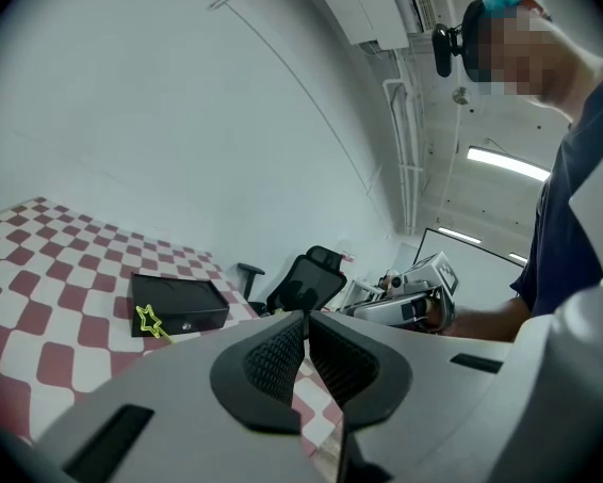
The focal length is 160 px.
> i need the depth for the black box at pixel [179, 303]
roughly 33 centimeters
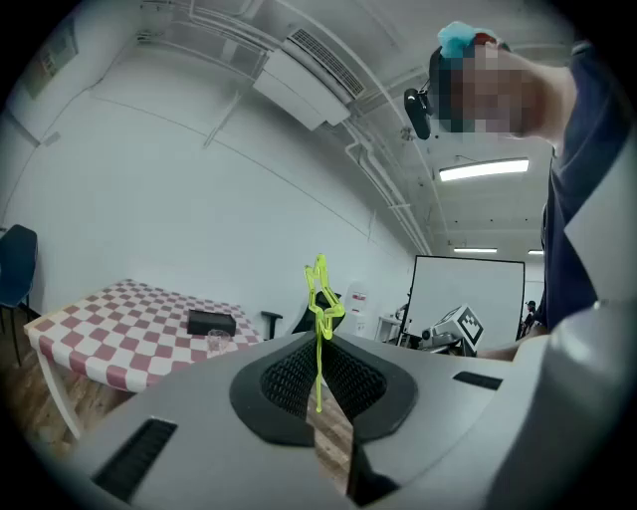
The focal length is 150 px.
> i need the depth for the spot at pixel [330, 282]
roughly 199 centimeters
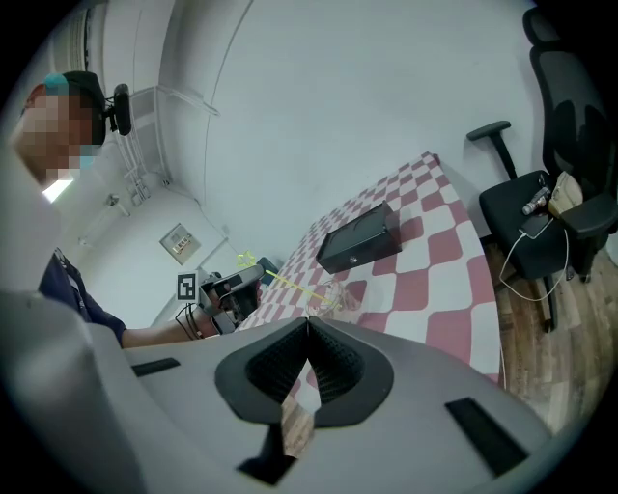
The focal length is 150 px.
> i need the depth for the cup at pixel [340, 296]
roughly 26 centimeters
